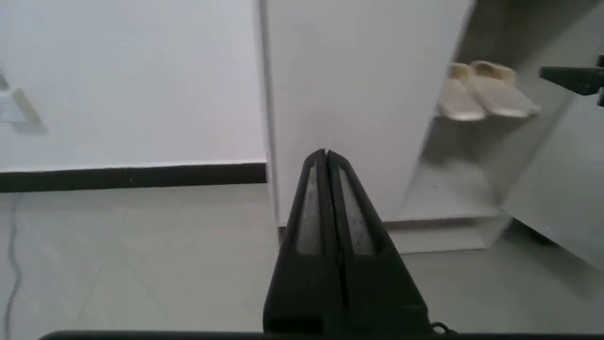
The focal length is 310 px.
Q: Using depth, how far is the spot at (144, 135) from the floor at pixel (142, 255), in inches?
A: 9.8 inches
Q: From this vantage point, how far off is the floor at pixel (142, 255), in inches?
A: 24.5 inches
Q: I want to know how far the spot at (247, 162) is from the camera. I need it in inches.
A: 28.0 inches
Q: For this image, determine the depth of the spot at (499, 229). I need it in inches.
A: 24.1 inches
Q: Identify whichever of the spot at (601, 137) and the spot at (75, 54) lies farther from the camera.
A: The spot at (75, 54)
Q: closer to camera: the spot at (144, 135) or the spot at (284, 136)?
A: The spot at (284, 136)
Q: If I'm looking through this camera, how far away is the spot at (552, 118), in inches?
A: 17.5 inches
